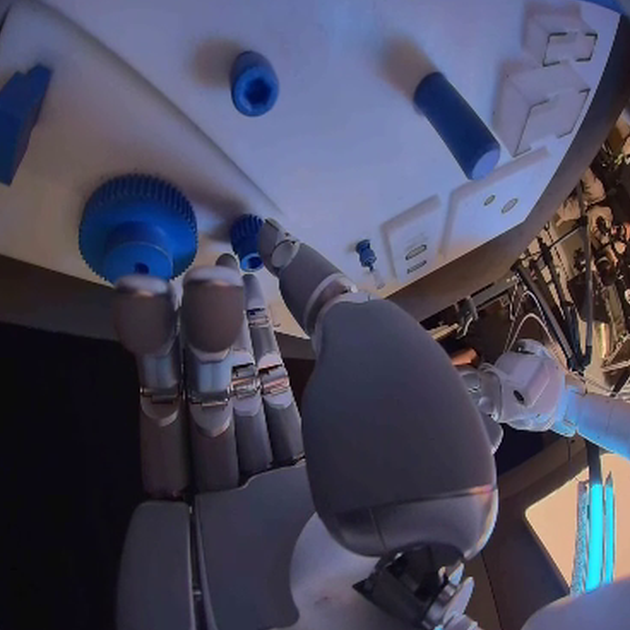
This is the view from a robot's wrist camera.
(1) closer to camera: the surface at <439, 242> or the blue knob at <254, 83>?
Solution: the blue knob at <254, 83>
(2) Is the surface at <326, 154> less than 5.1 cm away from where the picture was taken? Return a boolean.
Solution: false
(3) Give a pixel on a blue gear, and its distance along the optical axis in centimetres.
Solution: <136, 228>, 8 cm
